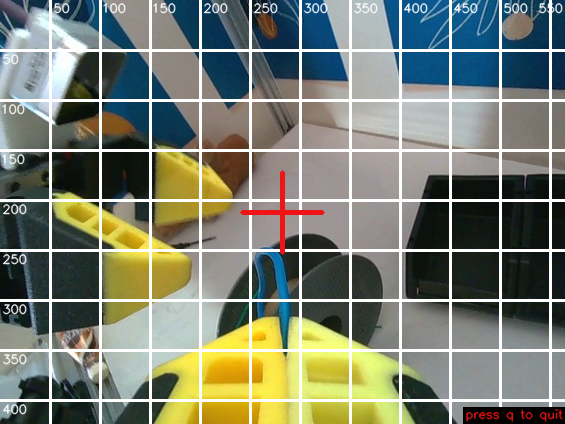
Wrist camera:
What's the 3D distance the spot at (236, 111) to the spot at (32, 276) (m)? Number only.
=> 0.815
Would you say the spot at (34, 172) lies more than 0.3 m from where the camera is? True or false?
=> false
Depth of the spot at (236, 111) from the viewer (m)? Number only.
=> 0.899
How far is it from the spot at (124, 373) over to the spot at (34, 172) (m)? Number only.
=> 0.543
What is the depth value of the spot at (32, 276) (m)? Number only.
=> 0.136
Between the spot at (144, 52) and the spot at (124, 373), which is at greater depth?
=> spot at (144, 52)
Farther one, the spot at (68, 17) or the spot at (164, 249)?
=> spot at (68, 17)
